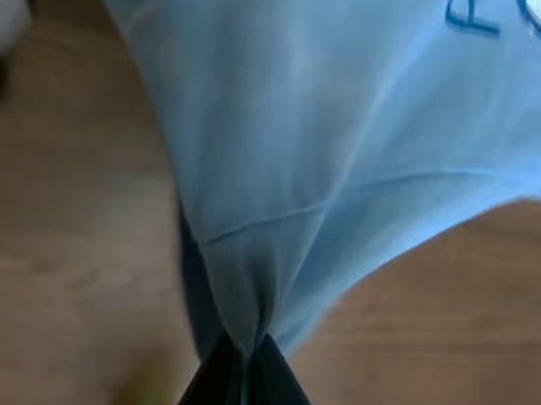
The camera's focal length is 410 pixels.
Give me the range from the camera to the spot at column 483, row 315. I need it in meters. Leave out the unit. 0.353
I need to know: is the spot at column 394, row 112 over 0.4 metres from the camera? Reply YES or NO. NO
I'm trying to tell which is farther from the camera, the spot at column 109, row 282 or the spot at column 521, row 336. spot at column 521, row 336
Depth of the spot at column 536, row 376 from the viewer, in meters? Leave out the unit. 0.399
